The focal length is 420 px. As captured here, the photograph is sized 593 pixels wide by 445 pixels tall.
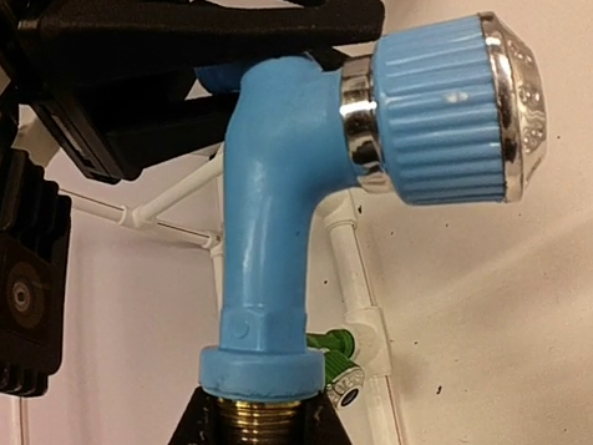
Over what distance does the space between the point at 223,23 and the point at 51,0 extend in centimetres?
4.5

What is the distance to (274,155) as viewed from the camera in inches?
3.29

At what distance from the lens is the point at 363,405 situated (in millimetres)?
399

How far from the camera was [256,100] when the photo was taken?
0.087 m

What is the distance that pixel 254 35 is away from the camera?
0.088m

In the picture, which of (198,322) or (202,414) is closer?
(202,414)

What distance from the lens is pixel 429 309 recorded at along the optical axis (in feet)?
1.101

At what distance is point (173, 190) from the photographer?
606mm

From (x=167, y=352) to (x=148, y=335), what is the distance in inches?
1.70

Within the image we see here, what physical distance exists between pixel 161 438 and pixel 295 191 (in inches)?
27.13

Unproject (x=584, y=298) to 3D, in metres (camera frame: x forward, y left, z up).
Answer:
(0.217, -0.177, -0.050)

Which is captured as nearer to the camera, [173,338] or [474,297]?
[474,297]

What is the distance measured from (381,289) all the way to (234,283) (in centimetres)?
32.2

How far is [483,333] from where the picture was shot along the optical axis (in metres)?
0.284

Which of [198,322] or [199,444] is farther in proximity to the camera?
[198,322]

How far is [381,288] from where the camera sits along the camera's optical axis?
1.280ft

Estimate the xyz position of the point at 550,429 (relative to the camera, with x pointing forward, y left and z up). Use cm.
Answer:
(22.4, -16.7, -13.8)
